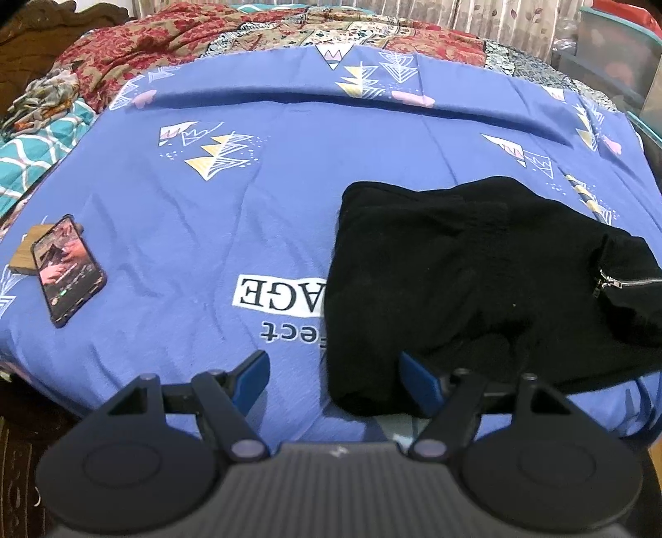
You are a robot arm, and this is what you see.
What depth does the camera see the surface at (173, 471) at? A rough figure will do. About 5 centimetres.
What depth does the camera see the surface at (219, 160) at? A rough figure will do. About 36 centimetres.
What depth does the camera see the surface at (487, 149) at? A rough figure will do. About 44 centimetres.
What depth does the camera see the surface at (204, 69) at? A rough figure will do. About 52 centimetres.
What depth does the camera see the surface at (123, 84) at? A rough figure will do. About 51 centimetres.
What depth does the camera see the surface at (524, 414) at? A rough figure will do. About 7 centimetres.
